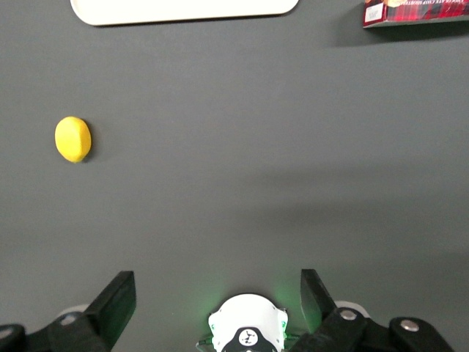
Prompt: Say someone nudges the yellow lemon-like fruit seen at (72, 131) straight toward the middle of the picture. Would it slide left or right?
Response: right

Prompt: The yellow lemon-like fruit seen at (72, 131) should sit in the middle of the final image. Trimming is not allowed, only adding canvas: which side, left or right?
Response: left

